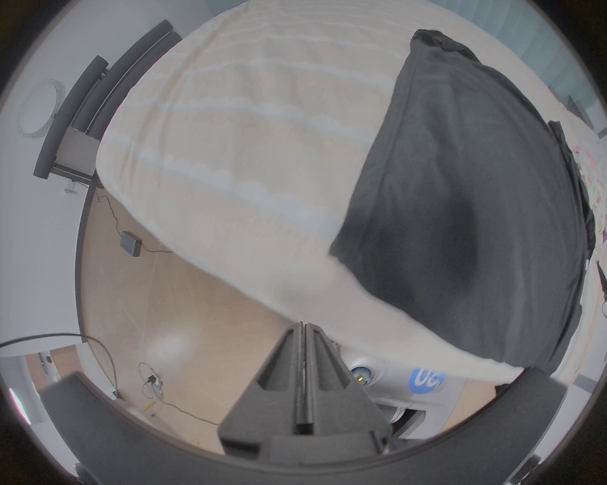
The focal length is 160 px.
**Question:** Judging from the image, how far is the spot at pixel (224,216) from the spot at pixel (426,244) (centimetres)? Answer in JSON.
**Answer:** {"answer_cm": 14.2}

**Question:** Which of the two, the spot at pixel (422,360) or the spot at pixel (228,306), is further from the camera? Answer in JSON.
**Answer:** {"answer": "spot at pixel (228,306)"}

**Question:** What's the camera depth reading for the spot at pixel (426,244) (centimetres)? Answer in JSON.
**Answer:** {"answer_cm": 9.0}

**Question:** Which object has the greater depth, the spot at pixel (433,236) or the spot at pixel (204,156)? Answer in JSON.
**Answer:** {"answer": "spot at pixel (204,156)"}

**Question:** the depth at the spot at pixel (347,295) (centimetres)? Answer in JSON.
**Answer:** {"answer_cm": 10.1}

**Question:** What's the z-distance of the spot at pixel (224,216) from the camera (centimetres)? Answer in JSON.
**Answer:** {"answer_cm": 11.6}

